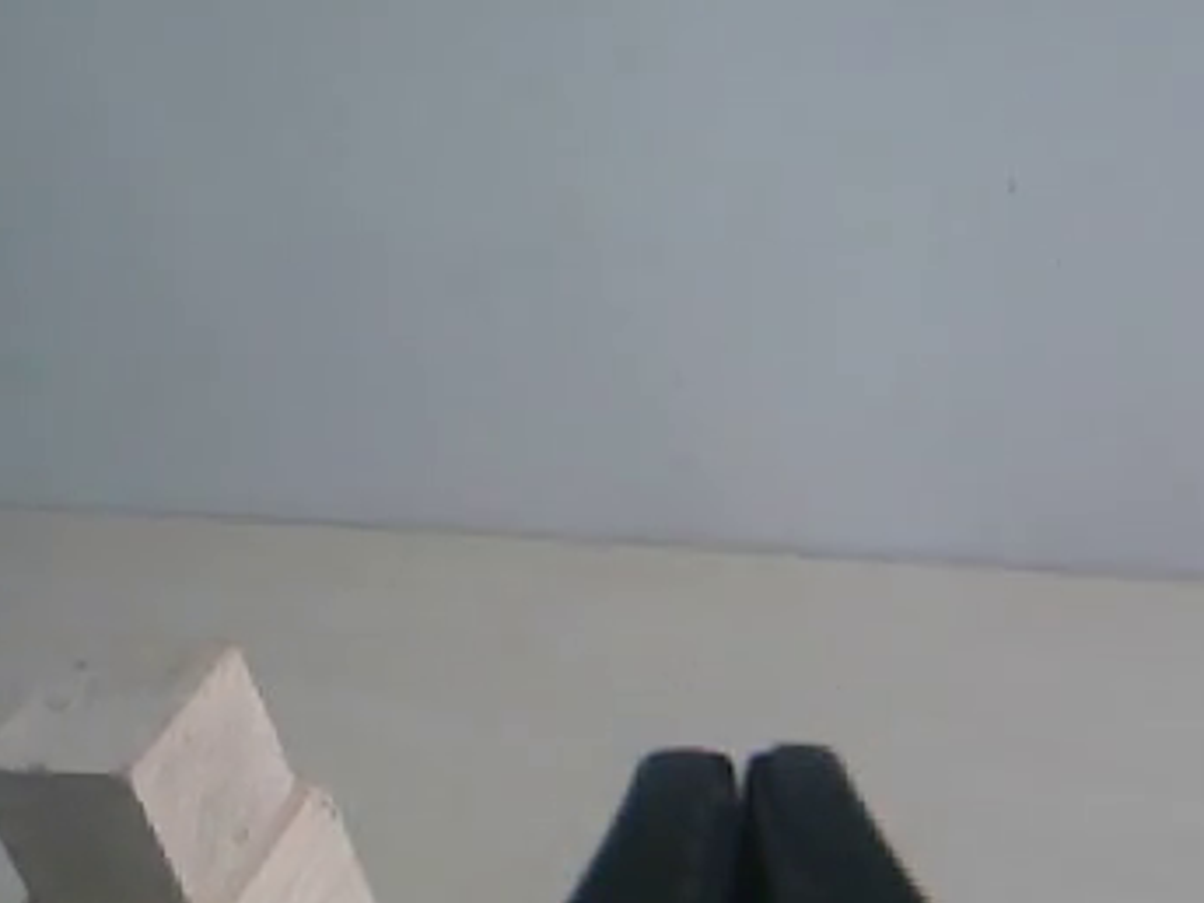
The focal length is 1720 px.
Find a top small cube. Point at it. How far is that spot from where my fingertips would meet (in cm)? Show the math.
Where the fingertips would meet: pixel (739, 883), depth ≈ 12.0 cm
Top small cube: pixel (138, 782), depth ≈ 31.7 cm
Ahead = object depth − fingertip depth = 31.7 − 12.0 = 19.7 cm
Right of the fingertips ≈ -10.7 cm
Down from the fingertips ≈ 3.7 cm
Straight-line distance = √(ahead² + right² + down²) = √(19.7² + (-10.7)² + 3.7²) = 22.7 cm
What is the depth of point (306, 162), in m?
0.702
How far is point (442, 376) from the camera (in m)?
0.748
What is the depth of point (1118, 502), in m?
0.664
